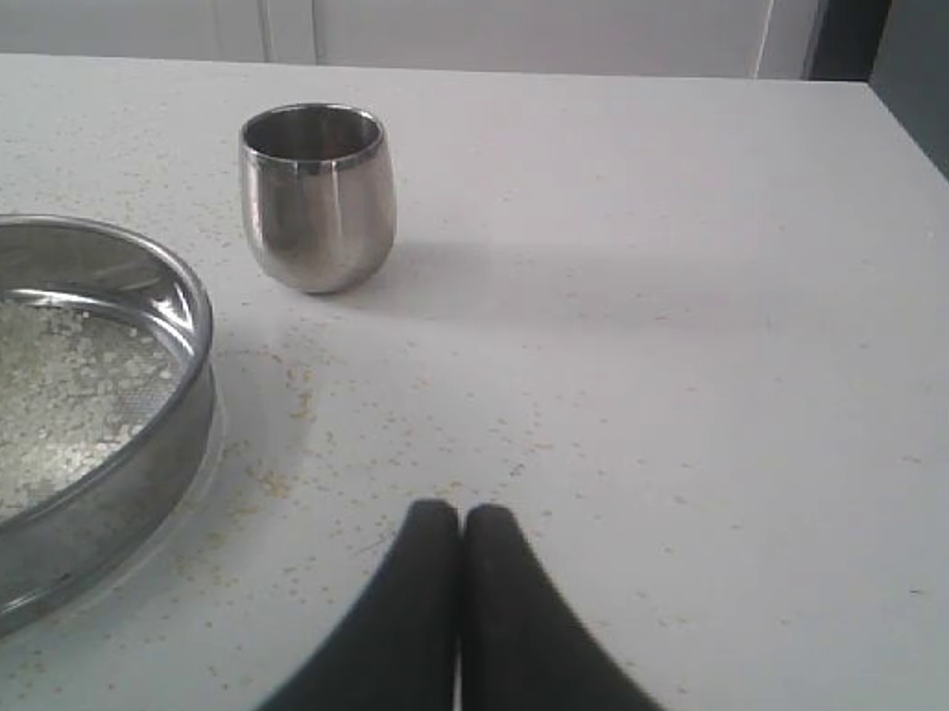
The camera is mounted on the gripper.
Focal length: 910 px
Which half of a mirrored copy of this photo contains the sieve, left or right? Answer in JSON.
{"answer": "right"}
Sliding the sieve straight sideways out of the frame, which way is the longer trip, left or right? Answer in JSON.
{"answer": "right"}
